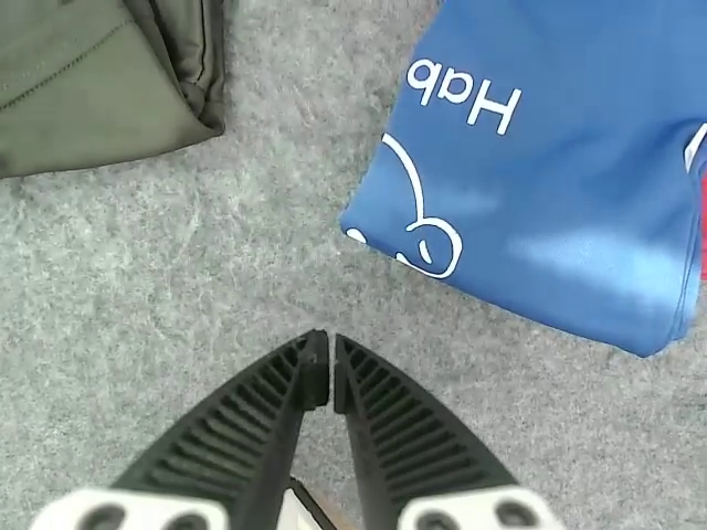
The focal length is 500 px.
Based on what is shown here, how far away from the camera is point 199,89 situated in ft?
0.813

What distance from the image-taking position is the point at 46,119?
24.1 centimetres

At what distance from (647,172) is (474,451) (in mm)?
168

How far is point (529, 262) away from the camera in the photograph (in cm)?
21.2

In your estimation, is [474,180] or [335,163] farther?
[335,163]

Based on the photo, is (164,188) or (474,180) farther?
(164,188)

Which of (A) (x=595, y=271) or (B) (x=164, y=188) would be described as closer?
(A) (x=595, y=271)

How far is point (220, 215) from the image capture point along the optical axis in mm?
253

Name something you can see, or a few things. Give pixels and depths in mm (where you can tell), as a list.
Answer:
- blue shirt [551, 144]: 211 mm
- red strip [704, 245]

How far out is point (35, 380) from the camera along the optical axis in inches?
9.75

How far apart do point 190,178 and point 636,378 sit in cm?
26.9

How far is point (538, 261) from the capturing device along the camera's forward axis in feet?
0.692

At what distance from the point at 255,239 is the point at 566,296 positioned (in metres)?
0.151

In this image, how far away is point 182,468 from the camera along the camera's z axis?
0.269 feet

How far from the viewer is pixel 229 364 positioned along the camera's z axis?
0.848 ft

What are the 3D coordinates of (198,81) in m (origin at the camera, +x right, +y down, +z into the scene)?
(-0.082, -0.091, 0.247)

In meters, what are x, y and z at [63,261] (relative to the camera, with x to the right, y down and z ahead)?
(-0.148, -0.002, 0.246)

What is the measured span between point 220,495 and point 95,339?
8.10 inches
